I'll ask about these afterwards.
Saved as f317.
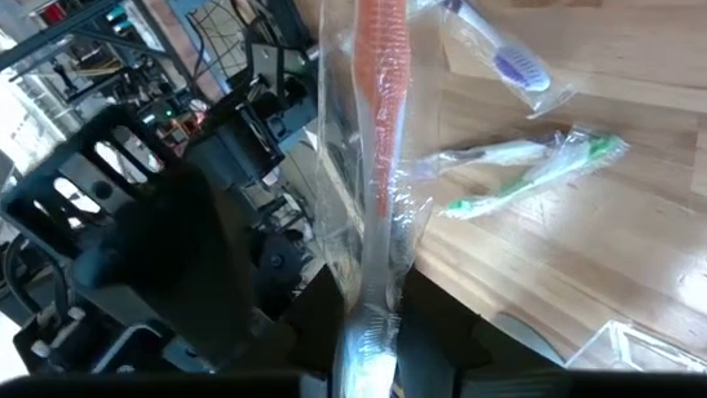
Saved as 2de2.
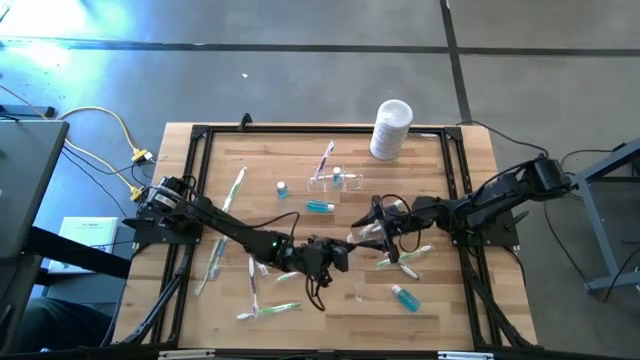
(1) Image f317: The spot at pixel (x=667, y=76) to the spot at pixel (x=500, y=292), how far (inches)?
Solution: approximately 12.9 inches
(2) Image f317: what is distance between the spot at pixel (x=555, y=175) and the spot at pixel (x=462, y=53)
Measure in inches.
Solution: approximately 3.8 inches
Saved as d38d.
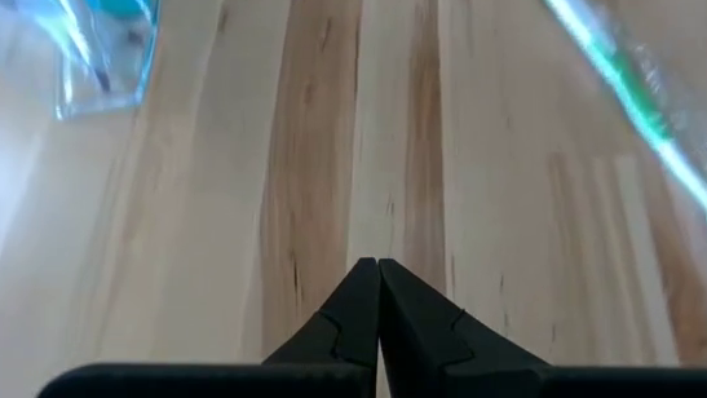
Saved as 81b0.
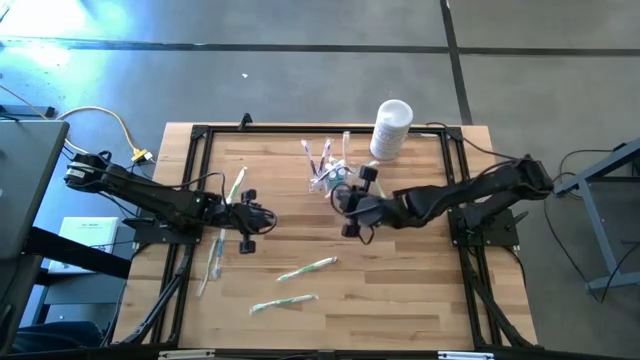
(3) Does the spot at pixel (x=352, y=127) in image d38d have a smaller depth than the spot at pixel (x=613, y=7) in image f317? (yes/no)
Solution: no
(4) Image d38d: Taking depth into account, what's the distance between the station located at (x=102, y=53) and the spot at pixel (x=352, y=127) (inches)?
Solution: approximately 5.5 inches
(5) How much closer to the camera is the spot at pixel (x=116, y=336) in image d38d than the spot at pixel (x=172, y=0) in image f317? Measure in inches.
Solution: 39.8 inches
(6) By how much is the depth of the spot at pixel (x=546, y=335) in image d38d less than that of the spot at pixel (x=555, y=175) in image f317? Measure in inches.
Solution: 3.8 inches
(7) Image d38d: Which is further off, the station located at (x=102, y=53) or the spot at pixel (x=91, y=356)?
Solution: the station located at (x=102, y=53)
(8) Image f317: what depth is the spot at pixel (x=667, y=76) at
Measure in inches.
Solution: approximately 7.0 inches
